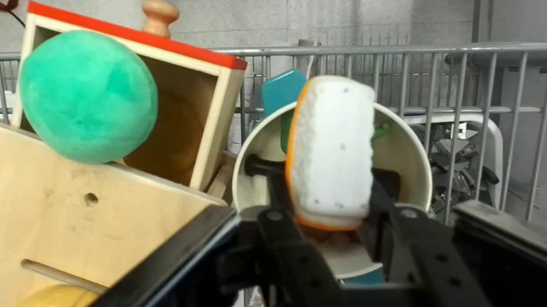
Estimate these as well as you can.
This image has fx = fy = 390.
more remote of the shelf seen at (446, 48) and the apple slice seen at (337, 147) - the shelf
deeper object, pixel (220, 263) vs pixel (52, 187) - pixel (52, 187)
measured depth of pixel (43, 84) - 0.17 m
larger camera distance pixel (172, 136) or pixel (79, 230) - pixel (172, 136)
